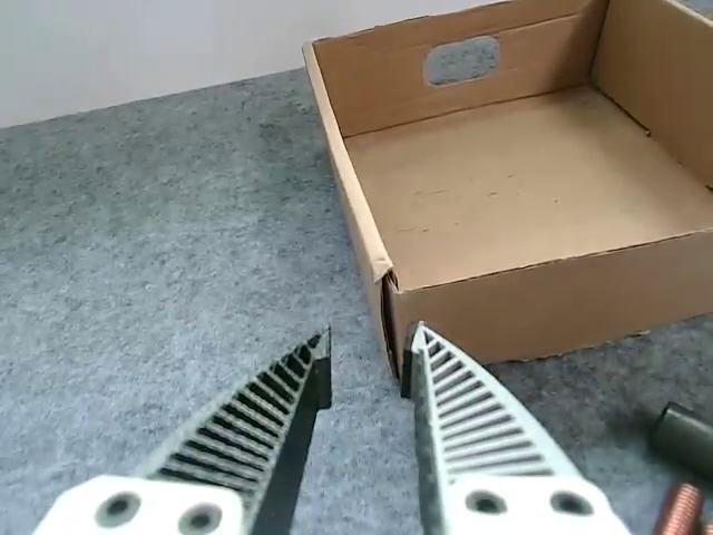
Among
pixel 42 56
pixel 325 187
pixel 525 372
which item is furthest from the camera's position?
pixel 42 56

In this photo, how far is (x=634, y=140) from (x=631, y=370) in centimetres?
15.4

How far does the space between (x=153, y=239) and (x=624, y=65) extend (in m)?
0.288

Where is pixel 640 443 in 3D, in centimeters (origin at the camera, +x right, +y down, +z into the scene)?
(9.7, 6.1, 17.4)

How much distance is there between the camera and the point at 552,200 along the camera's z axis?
262mm

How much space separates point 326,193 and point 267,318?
9.5 centimetres

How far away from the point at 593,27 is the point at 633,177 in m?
0.104

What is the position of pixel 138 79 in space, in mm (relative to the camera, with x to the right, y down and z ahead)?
(-173, -147, 400)

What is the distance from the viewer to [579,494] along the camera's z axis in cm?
7.6

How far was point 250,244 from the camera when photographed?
270 millimetres

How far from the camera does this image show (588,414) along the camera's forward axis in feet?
0.600

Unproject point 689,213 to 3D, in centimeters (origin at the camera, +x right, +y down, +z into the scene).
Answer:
(15.9, -2.5, 24.2)

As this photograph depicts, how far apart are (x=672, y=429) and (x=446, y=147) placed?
0.653ft

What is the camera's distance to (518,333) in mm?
176

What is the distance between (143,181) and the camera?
0.330 m

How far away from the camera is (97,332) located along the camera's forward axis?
23.9cm

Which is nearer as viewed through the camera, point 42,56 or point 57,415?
point 57,415

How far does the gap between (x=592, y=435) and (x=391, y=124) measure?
0.723 feet

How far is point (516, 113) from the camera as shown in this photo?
32.3 centimetres

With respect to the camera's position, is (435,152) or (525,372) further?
(435,152)

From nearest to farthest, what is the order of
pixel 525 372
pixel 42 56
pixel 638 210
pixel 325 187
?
pixel 525 372 < pixel 638 210 < pixel 325 187 < pixel 42 56

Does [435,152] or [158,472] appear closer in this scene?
[158,472]

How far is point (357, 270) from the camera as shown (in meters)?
0.247
